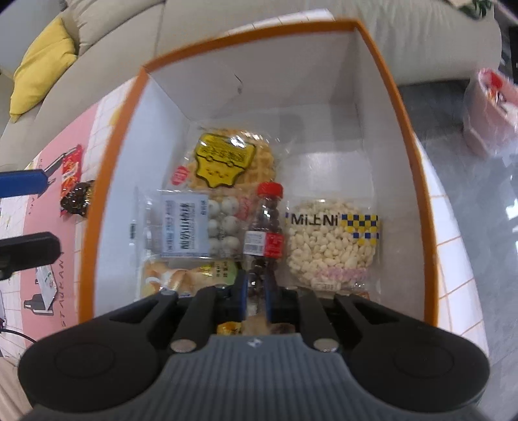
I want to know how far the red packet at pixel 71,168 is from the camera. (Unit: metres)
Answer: It's about 0.344 metres away.
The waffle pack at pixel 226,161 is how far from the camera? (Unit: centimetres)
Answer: Somewhere near 21.7 centimetres.
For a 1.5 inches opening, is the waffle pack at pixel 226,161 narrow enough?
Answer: no
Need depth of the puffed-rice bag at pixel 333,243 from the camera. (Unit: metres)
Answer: The puffed-rice bag at pixel 333,243 sits about 0.181 metres away.
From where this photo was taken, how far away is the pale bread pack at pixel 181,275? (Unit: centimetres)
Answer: Close to 18.8 centimetres.
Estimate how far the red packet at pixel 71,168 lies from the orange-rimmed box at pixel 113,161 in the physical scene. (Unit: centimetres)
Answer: Approximately 29.1 centimetres.
